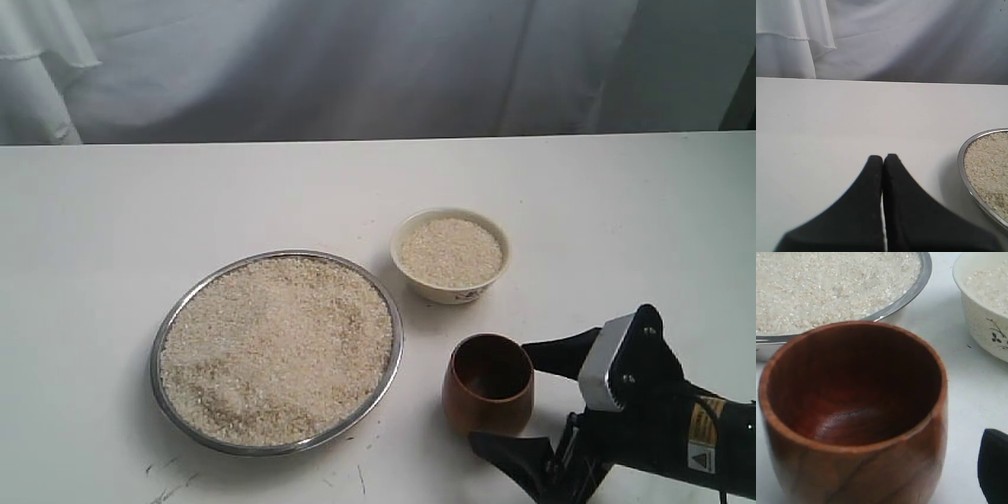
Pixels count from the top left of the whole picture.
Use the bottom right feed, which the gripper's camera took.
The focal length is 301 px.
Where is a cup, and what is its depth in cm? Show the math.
Location: (856, 484)
Edges: (765, 429), (946, 429)
Apparent size = 946 - 765 = 181 px
True size ≈ 6.1 cm
Distance from the camera = focal length × true size / apparent size = 301 × 6.1 / 181 = 10.1 cm
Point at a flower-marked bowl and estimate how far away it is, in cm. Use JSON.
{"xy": [1002, 334], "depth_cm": 18.4}
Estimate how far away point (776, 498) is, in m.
0.158
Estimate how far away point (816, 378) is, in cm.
14.3
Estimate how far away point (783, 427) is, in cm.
9.3
